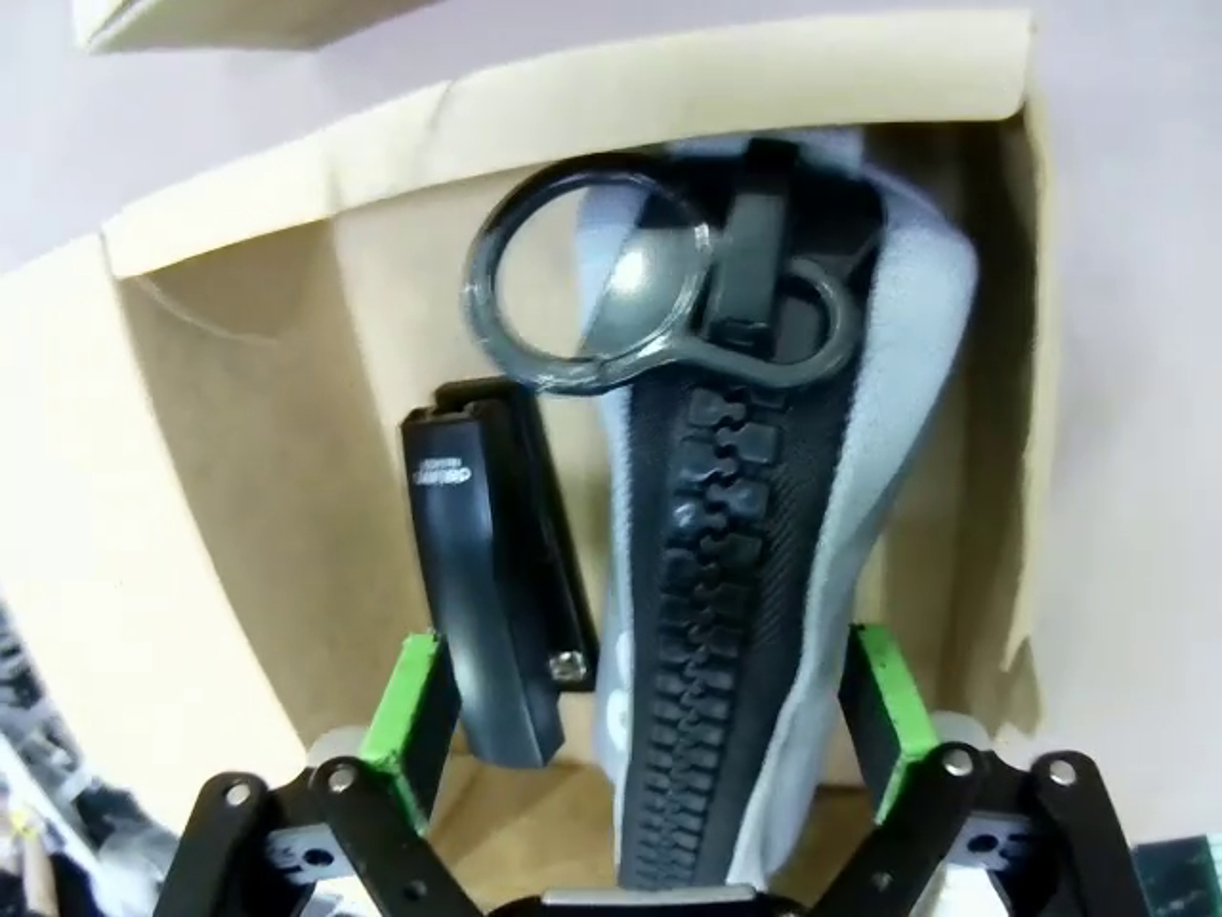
which nearer the grey zip pouch or the black stapler:
The grey zip pouch.
depth of the cardboard box:
16.4 cm.
the black stapler length estimate:
12.1 cm.
